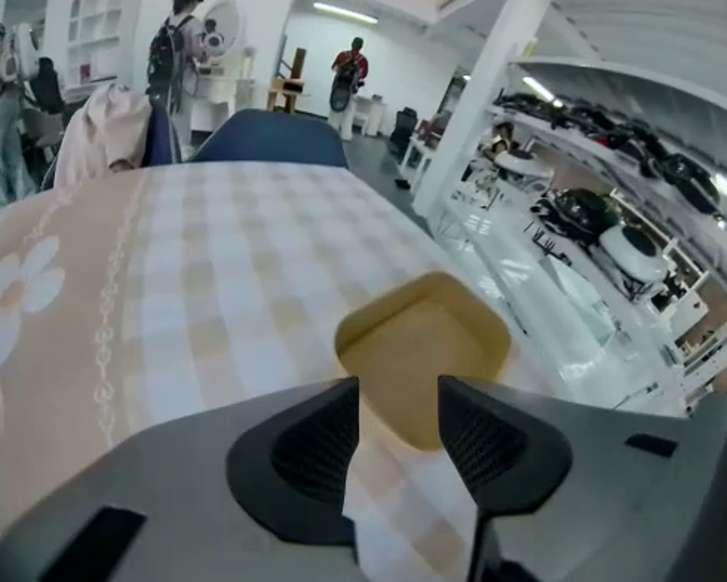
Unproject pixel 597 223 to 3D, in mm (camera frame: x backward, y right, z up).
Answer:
(-620, 981, 272)

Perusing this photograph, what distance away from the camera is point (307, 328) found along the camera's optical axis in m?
0.194

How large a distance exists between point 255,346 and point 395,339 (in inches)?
4.78

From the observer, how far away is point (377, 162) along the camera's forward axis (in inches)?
116.18

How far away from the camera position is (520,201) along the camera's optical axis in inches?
37.25

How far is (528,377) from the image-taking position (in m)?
0.216

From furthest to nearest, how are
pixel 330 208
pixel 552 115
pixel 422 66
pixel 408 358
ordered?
pixel 422 66 → pixel 552 115 → pixel 330 208 → pixel 408 358

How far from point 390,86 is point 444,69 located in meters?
1.253

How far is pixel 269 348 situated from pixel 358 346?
0.074 meters

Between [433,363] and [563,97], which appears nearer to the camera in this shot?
[433,363]

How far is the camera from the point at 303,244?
26.7 centimetres

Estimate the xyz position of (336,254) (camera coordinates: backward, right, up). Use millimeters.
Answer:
(-271, -34, 44)

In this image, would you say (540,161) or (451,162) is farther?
(451,162)

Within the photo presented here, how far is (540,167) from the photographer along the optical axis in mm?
1030

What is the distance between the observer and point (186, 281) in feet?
0.613

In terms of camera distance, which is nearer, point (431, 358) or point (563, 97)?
point (431, 358)

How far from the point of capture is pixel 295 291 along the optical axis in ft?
0.710

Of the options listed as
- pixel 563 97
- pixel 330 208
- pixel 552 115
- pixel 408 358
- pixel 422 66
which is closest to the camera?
pixel 408 358

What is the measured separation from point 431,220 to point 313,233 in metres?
1.925

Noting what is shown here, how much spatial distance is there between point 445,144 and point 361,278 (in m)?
1.961

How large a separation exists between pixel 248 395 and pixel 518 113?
1684 mm

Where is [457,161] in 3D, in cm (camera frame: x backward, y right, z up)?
(-158.0, 76.9, 108.8)

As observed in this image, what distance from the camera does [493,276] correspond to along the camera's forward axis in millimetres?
1139
